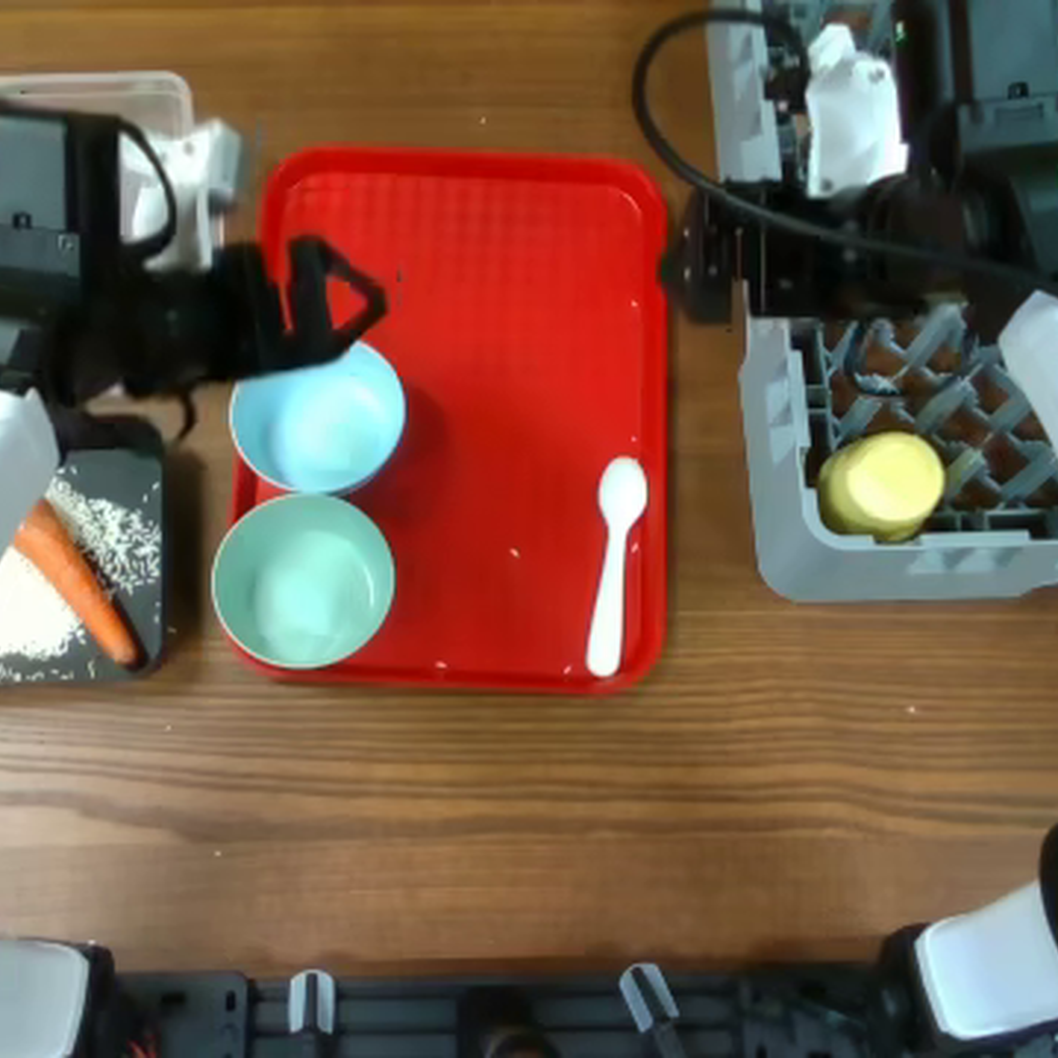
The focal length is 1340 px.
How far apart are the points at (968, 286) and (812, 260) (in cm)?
12.4
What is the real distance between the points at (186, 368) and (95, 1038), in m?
0.349
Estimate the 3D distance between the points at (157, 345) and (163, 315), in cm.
1.4
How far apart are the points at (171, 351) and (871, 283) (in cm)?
33.1
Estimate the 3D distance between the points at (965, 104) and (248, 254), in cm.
33.0
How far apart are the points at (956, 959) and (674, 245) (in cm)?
38.0
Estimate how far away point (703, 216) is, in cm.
64.3
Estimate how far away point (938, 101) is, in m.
0.551
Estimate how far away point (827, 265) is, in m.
0.629
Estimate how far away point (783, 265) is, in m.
0.640
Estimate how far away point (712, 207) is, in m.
0.645
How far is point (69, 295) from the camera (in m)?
0.548
